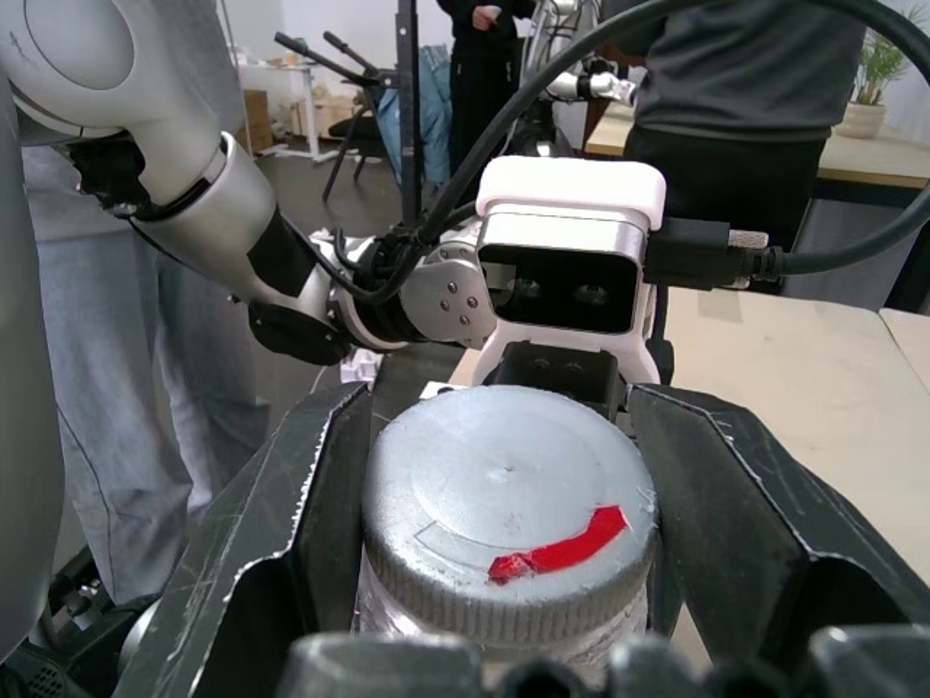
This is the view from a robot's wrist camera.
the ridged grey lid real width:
4.1 cm
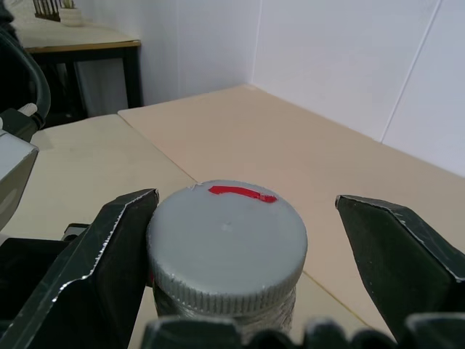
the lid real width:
4.2 cm
